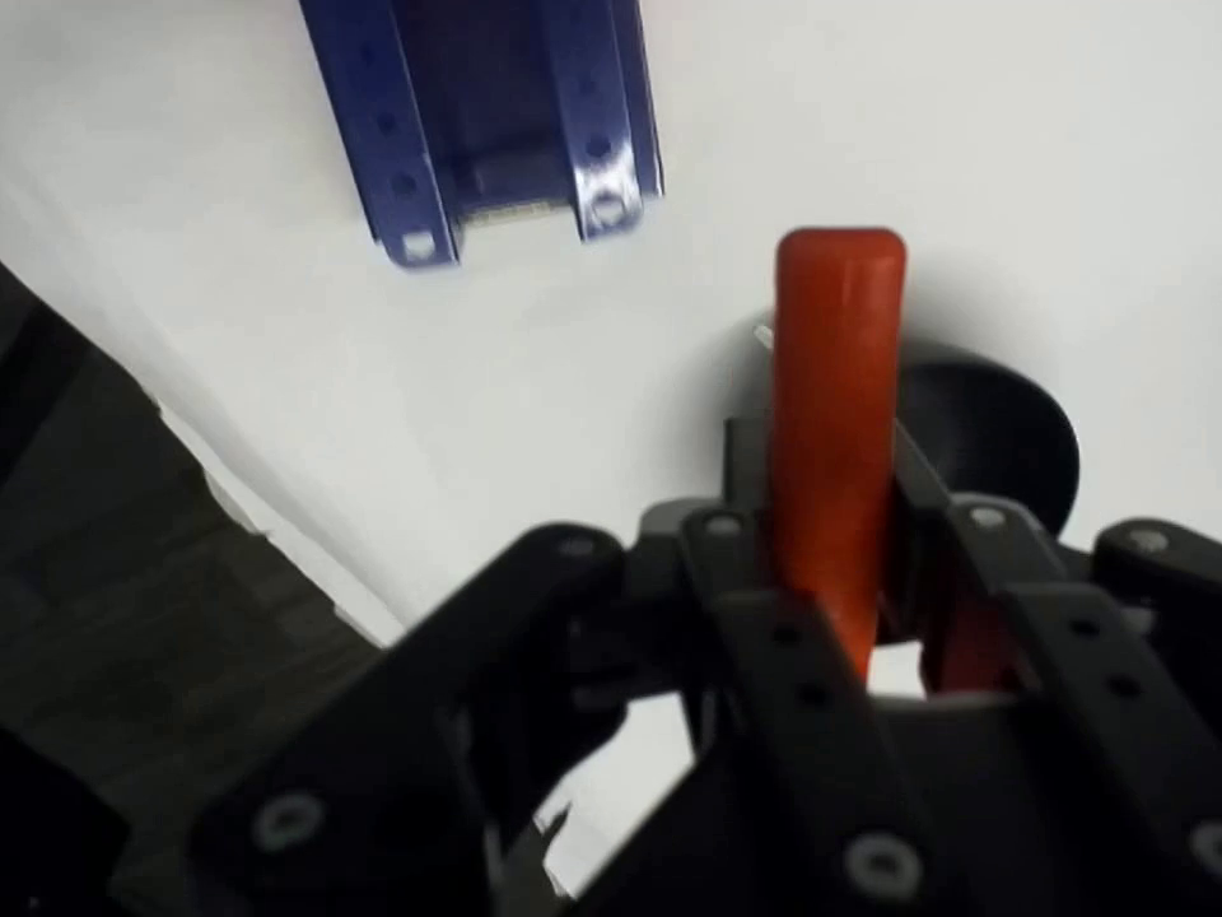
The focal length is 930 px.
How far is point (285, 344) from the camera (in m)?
0.41
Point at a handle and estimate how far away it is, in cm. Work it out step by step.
Pixel: (838, 344)
Edges: (767, 448), (893, 457)
Span in the image = sqrt((893 - 767)**2 + (457 - 448)**2) = 126 px
Real span ~ 1.8 cm
Depth = focal length * real span / span in the image = 930 * 1.8 / 126 = 13.3 cm
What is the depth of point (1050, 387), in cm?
44.0
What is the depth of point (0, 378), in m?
1.32
